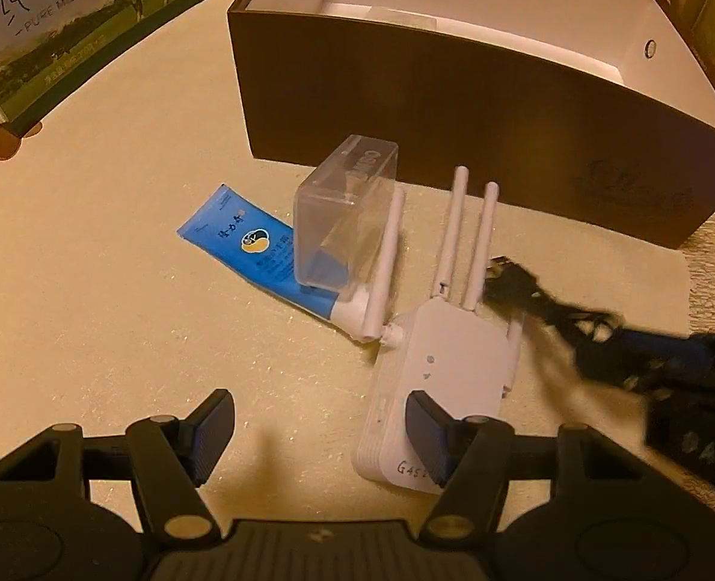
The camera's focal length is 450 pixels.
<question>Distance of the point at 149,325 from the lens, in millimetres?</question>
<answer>241</answer>
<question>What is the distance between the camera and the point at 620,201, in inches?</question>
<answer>10</answer>
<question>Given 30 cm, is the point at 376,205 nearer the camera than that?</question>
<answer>Yes</answer>
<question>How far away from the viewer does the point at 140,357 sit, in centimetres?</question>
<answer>23</answer>
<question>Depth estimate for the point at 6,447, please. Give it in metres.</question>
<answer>0.20</answer>
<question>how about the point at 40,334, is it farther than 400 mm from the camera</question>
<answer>No</answer>
